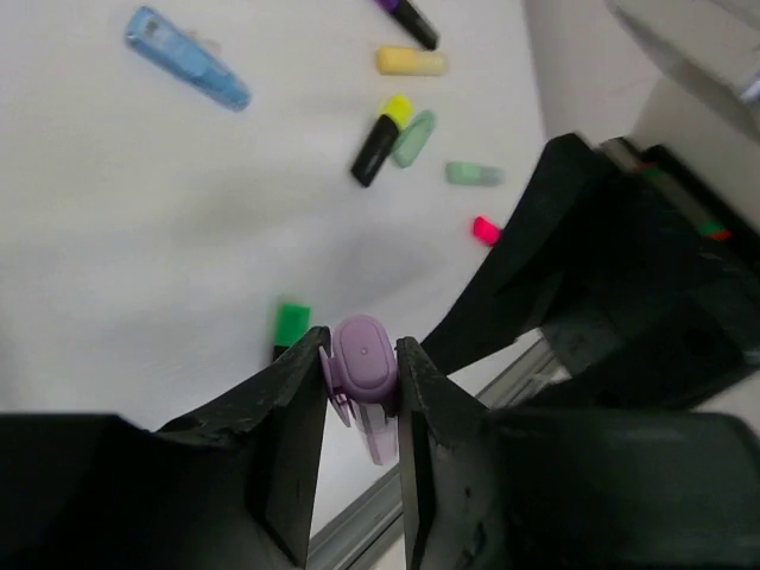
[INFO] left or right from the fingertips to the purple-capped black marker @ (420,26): right
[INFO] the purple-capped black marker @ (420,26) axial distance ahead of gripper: 0.440 m
